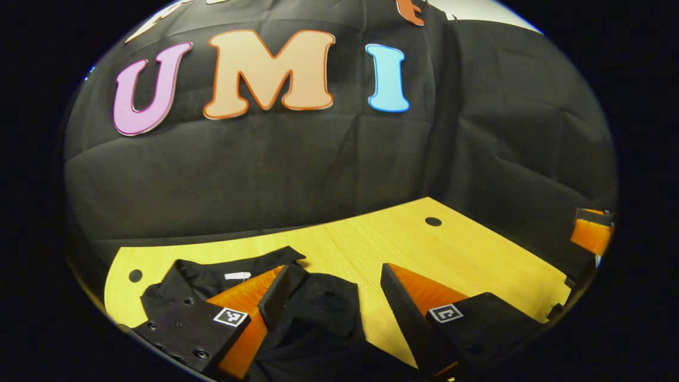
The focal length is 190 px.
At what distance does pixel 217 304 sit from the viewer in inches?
2.68

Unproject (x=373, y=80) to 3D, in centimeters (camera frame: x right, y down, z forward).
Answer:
(10.3, -36.8, 46.0)

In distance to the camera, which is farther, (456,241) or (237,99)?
(456,241)

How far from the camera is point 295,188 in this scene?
0.500 m

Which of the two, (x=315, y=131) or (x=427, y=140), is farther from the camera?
(x=427, y=140)

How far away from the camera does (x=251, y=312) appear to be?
0.070 metres

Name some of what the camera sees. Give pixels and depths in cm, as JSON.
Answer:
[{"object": "wooden table", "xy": [477, 257], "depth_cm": 34.1}, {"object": "black garment", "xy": [310, 311], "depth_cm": 24.2}]

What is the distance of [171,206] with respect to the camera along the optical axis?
1.177 ft

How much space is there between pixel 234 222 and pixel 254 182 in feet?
0.509

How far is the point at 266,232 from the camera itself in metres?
0.498

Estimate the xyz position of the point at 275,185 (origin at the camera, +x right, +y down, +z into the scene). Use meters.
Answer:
(-0.168, -0.015, 0.474)

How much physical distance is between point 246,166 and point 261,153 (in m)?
0.052

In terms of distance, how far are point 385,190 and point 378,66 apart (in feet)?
1.516

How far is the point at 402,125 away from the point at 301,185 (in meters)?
0.382

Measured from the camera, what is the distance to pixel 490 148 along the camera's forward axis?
18.36 inches

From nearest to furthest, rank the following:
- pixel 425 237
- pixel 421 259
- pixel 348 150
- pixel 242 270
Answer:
pixel 242 270
pixel 421 259
pixel 425 237
pixel 348 150

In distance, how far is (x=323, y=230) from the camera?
0.484 m

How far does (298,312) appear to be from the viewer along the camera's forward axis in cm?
23.8
